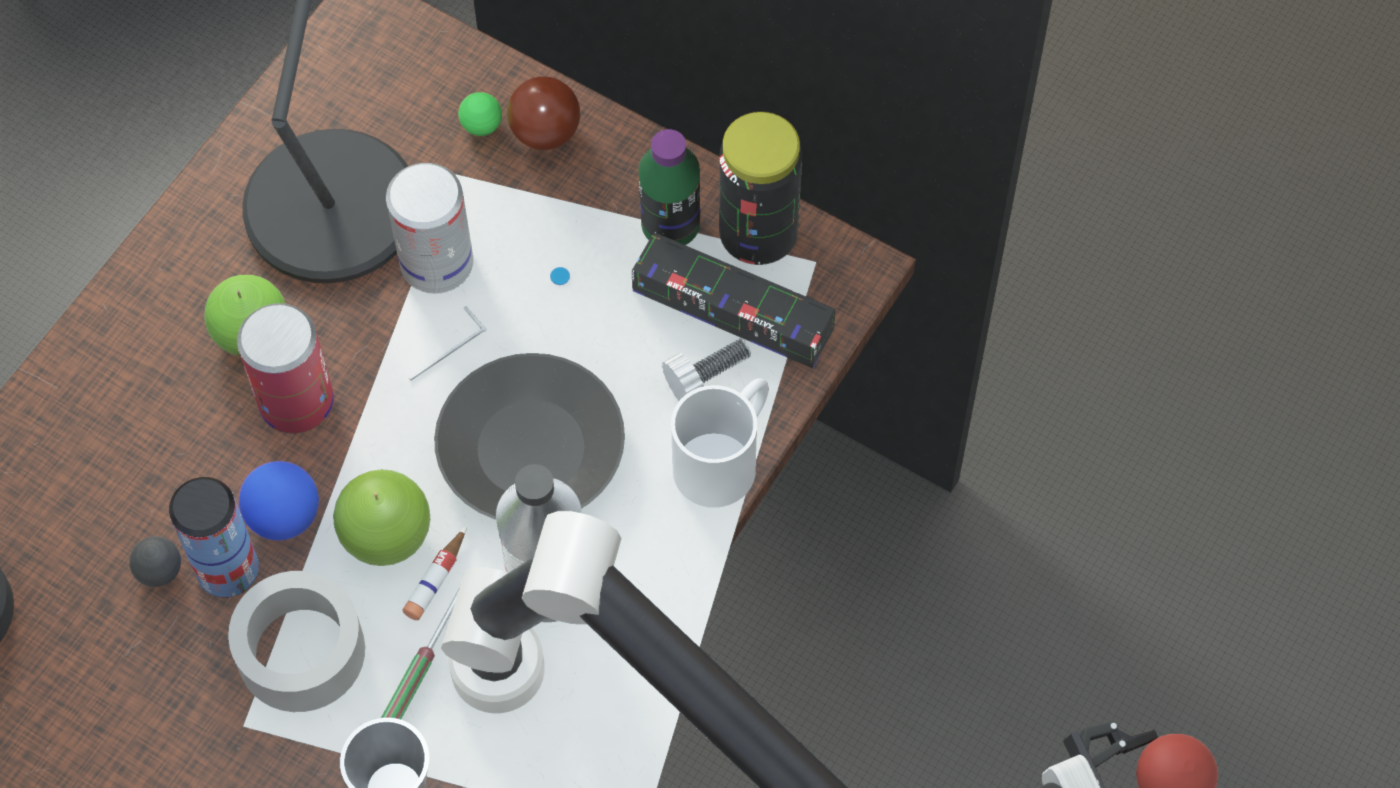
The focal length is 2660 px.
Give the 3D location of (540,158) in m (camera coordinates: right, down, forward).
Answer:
(-0.146, -0.216, 2.436)

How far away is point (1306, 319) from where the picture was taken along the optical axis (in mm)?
3292

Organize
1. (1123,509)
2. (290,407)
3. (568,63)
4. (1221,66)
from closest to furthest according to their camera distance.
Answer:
(290,407), (568,63), (1123,509), (1221,66)

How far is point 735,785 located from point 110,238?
1.065 metres

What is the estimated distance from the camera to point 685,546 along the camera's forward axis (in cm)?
225.9

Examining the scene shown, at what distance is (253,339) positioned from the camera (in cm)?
221.4

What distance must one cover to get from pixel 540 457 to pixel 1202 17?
1.547m

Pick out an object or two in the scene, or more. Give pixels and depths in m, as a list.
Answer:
- bolt [703, 370]: 2.298 m
- ball [543, 113]: 2.386 m

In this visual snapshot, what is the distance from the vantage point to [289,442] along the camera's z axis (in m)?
2.306

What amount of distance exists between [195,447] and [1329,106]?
5.697 ft

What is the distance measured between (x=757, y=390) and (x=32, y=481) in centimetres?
63.0

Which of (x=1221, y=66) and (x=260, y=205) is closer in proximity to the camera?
(x=260, y=205)

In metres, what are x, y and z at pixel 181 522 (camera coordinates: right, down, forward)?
(-0.415, 0.103, 2.125)

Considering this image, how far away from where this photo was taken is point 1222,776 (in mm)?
3024

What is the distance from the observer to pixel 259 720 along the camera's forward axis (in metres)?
2.189

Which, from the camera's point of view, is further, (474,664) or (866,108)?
(866,108)

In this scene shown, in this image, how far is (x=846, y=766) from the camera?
9.945 ft

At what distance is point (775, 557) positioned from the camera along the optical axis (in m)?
3.149
